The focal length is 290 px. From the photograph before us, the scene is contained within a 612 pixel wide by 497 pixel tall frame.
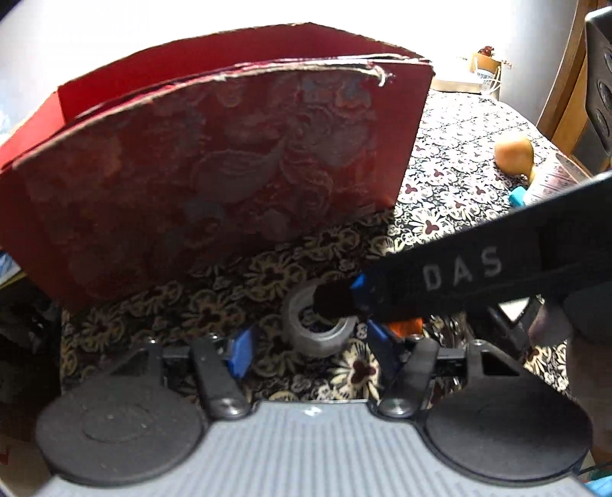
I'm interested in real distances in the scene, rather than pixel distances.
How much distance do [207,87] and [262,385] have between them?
0.150m

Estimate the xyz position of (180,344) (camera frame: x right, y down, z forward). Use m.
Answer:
(-0.082, 0.055, 0.153)

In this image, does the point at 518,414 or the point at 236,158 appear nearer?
the point at 518,414

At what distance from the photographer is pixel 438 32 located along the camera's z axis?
58.2cm

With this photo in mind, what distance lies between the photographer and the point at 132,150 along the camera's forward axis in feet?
0.331

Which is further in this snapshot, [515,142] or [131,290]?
[515,142]

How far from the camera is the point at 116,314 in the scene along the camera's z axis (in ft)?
0.524

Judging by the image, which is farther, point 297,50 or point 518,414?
point 297,50

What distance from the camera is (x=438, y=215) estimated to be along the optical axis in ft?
0.749

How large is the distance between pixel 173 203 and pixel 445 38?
907 millimetres

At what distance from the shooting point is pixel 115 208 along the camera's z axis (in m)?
0.118

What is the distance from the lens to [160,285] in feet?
0.580

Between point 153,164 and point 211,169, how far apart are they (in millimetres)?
30

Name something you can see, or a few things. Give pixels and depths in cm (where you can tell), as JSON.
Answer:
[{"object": "red box", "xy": [214, 183], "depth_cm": 13.8}, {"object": "grey tape roll", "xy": [317, 328]}]

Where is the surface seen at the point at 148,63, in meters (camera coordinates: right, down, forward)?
(-0.161, -0.186, 0.194)

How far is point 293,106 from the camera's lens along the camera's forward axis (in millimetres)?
123

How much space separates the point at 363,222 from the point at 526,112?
138.4 cm

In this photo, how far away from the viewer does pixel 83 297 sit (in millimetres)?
147
